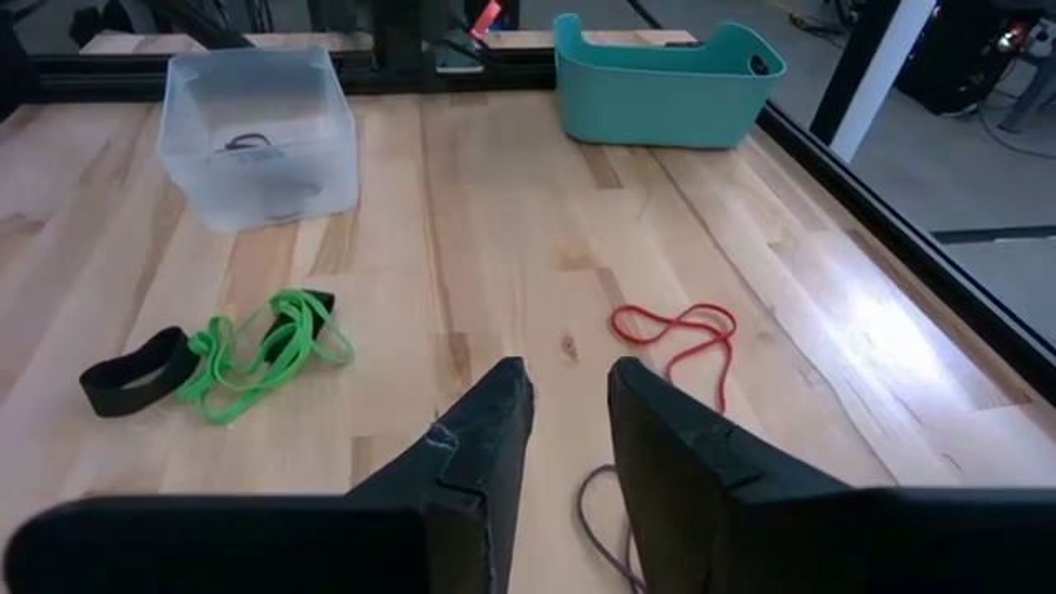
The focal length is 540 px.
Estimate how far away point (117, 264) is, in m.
0.36
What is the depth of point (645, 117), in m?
0.48
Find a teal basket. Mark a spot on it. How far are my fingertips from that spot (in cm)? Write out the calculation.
Where the fingertips would meet: pixel (577, 383), depth ≈ 10.9 cm
Teal basket: pixel (644, 96), depth ≈ 46.5 cm
Forward = object depth − fingertip depth = 46.5 − 10.9 = 35.6 cm
Right of the fingertips ≈ 9.2 cm
Down from the fingertips ≈ -18.7 cm
Distance = √(forward² + right² + down²) = √(35.6² + 9.2² + (-18.7)²) = 41.3 cm
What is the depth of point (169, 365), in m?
0.28
